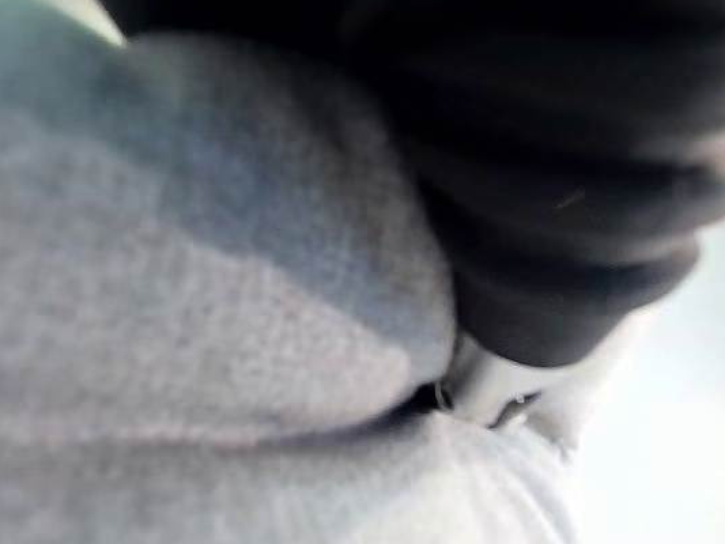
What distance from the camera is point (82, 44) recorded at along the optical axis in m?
0.06

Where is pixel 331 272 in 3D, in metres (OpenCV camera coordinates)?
(-0.005, 0.000, 0.068)

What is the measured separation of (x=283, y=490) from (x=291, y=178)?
5.2cm

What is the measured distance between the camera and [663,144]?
49mm

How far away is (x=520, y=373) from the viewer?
0.07 m

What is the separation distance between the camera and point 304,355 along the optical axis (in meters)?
0.07

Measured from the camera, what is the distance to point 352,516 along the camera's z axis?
0.07m

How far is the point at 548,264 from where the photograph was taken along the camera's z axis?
63mm

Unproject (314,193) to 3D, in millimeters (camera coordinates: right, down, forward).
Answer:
(-8, -12, 67)

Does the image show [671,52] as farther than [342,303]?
No

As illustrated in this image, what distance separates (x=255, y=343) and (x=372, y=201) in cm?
3.0

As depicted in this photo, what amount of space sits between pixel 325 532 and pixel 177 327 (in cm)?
4.4

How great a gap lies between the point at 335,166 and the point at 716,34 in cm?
4.7

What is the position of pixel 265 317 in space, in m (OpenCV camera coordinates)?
(-0.015, 0.007, 0.064)

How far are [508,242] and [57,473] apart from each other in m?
0.07

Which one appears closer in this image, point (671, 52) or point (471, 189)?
point (671, 52)

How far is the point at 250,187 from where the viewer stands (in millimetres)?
63

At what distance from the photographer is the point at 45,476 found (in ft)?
0.17

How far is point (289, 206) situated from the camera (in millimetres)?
66

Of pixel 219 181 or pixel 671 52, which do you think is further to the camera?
pixel 219 181

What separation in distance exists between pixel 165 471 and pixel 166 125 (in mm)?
49
